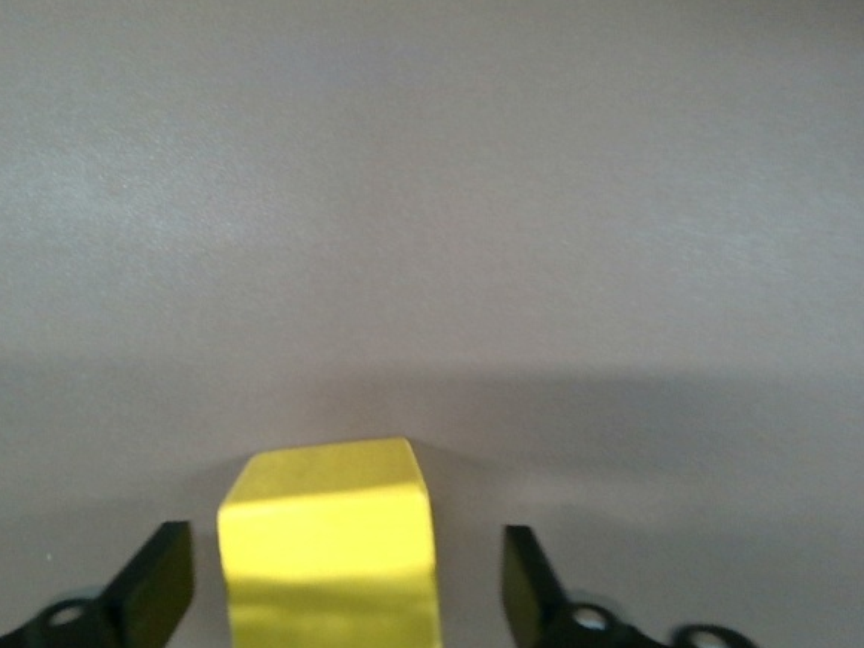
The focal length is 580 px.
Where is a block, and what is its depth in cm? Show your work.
Location: (331, 548)
Endpoints: (223, 580), (435, 558)
Size in pixels = √((435 - 223)² + (580 - 558)²) = 213 px
Actual size ≈ 4.9 cm
Depth = focal length · actual size / size in pixels = 580 · 4.9 / 213 = 13.3 cm
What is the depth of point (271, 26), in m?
0.170
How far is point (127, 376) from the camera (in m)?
0.176
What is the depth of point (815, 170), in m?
0.177
